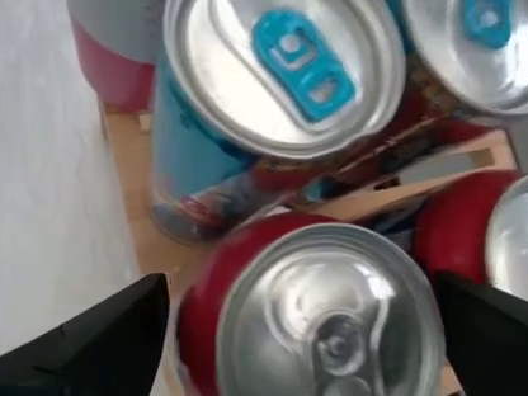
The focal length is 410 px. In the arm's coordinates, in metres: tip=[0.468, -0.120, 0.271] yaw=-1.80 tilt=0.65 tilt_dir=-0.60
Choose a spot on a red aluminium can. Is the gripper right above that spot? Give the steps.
Red aluminium can: at (319, 336)
Spot straight below the gripper: (300, 297)
Gap right in the picture: about -0.004 m
Gap up in the picture: about -0.010 m
Picture right, in the arm's axes = (cos(yaw), sin(yaw)) = (cos(-1.80), sin(-1.80)) = (-0.227, -0.974)
Picture up, in the arm's axes = (-sin(yaw), cos(yaw)) = (0.974, -0.227)
Move = gap right * picture right + gap up * picture up = -0.004 * (-0.227, -0.974) + (-0.010) * (0.974, -0.227) = (-0.009, 0.006) m
Goal = tip + move = (0.468, -0.120) + (-0.009, 0.006) = (0.459, -0.114) m
Length of the move = sqrt((-0.009)^2 + 0.006^2) = 0.011 m
Lined up (within 0.02 m)? 0.011 < 0.02, so yes
